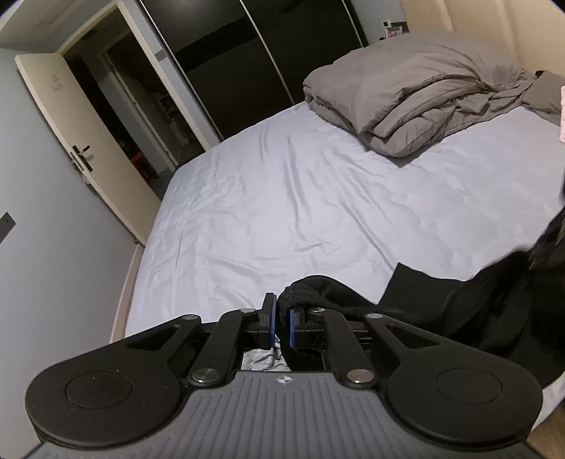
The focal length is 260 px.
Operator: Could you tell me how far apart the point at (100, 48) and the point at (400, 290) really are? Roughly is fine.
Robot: Roughly 397 cm.
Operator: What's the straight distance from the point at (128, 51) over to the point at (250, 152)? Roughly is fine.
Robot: Roughly 320 cm.
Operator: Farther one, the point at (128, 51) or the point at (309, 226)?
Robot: The point at (128, 51).
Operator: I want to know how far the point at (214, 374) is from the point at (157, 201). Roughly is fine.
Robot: Roughly 283 cm.
